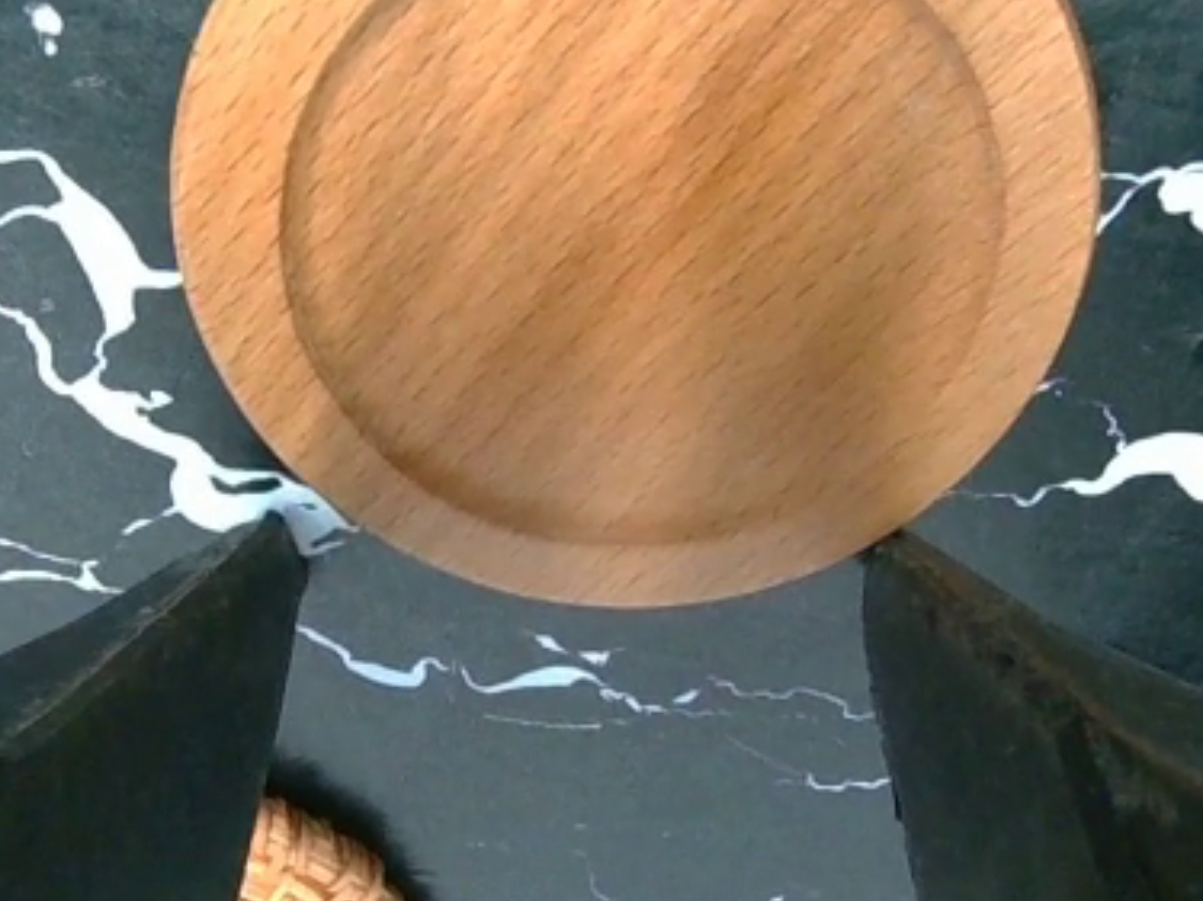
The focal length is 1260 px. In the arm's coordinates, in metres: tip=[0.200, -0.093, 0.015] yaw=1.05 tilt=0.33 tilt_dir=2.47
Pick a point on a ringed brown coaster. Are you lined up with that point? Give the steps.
Ringed brown coaster: at (636, 149)
Where the gripper would land: (573, 558)
Gap right in the picture ≈ 0.006 m
Gap up in the picture ≈ 0.053 m
Picture right, in the arm's axes = (cos(yaw), sin(yaw)) = (cos(1.05), sin(1.05)) = (0.498, 0.867)
Picture up, in the arm's axes = (-sin(yaw), cos(yaw)) = (-0.867, 0.498)
Move = gap right · picture right + gap up · picture up = 0.006 · (0.498, 0.867) + 0.053 · (-0.867, 0.498) = (-0.043, 0.032) m
New position = tip + move = (0.200, -0.093) + (-0.043, 0.032) = (0.157, -0.061) m
Length of the move = √((-0.043)² + 0.032²) = 0.054 m
Lined up (within 0.02 m)? 0.054 ≥ 0.02, so no
